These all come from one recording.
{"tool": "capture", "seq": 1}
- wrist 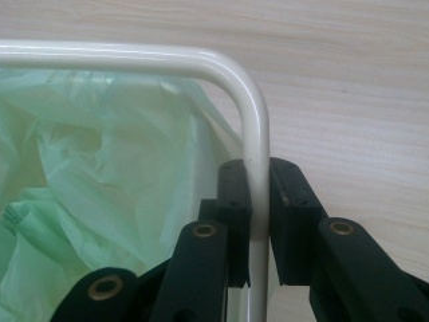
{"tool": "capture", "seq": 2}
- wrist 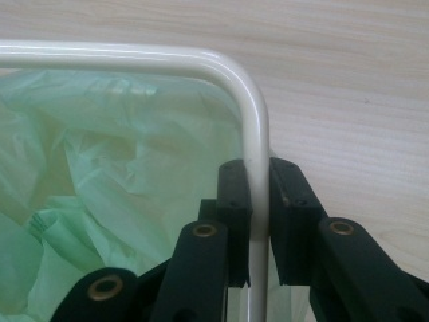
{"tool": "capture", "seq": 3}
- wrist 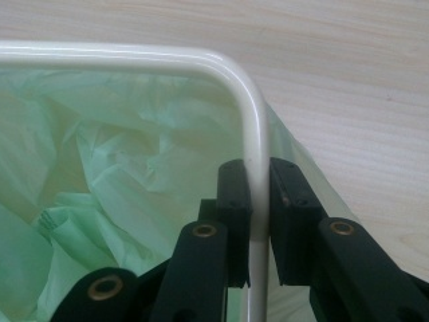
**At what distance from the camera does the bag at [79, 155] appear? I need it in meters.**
0.168 meters

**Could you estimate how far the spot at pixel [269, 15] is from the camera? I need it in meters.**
0.278 meters

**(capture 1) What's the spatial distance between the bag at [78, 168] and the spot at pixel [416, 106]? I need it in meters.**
0.276 meters

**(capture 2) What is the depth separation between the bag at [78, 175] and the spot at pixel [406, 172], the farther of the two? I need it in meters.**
0.075 meters

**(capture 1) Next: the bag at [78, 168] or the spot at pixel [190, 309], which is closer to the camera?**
the spot at pixel [190, 309]

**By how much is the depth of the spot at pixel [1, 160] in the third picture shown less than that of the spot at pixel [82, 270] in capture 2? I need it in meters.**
0.037 meters

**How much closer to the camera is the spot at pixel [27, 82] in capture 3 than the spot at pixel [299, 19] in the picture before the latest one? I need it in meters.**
0.144 meters

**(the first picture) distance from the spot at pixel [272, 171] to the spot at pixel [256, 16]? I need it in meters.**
0.249 meters

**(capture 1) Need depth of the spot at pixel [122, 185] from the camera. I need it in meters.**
0.165 meters

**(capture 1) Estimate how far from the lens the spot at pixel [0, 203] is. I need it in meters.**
0.189 meters

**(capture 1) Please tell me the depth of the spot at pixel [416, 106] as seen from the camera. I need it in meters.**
0.250 meters

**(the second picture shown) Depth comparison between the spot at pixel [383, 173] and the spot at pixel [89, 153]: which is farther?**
the spot at pixel [383, 173]

